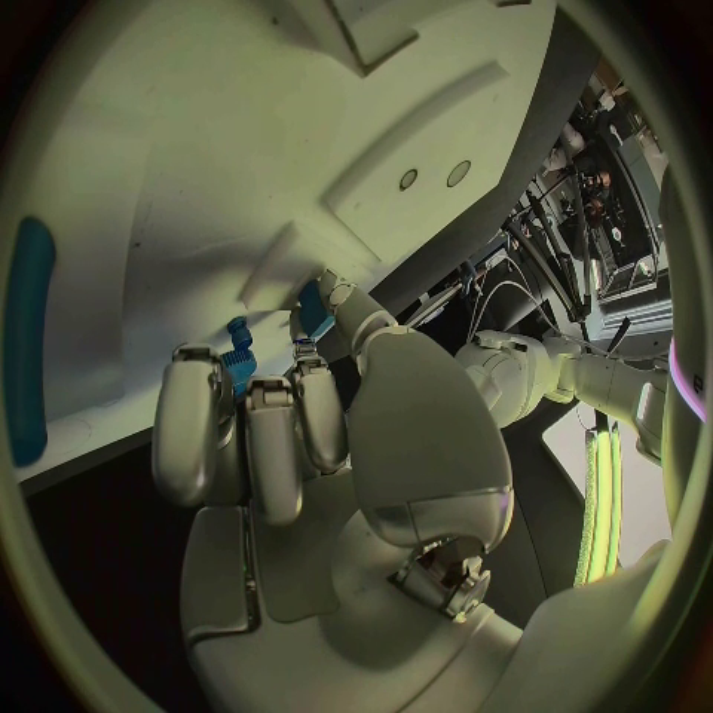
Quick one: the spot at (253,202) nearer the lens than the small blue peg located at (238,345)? Yes.
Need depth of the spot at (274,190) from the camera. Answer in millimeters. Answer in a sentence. The distance between the lens and the spot at (274,190) is 65 millimeters.
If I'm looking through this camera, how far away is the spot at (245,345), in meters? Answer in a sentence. Relative to the camera, the spot at (245,345) sits at a depth of 0.121 meters.
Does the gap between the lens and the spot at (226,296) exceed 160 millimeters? No.
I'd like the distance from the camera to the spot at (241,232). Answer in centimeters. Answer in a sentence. Along the camera's viewing axis, the spot at (241,232) is 7.1 centimeters out.
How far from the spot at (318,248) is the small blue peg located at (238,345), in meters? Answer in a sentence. In the real scene, the small blue peg located at (238,345) and the spot at (318,248) are separated by 0.071 meters, point to point.
